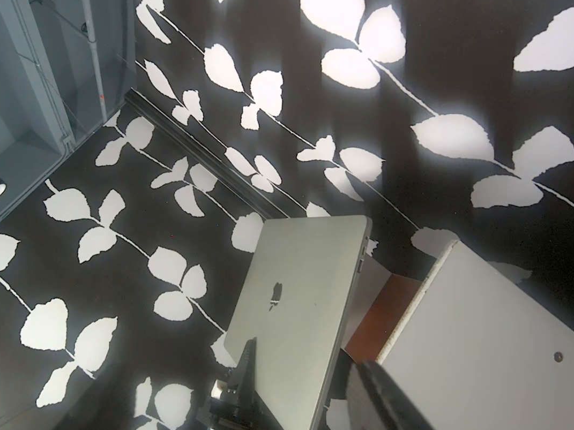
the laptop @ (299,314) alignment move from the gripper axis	right 70 millimetres and down 232 millimetres
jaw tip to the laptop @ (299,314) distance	340 millimetres
